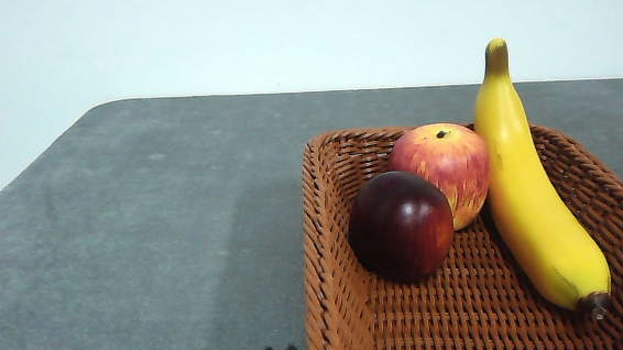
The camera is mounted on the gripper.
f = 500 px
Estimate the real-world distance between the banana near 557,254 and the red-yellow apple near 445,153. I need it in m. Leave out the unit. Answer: 0.093
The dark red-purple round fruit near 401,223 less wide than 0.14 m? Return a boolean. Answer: True
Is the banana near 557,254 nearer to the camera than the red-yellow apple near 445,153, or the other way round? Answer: banana
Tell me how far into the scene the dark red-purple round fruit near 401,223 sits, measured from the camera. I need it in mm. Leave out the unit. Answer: 289
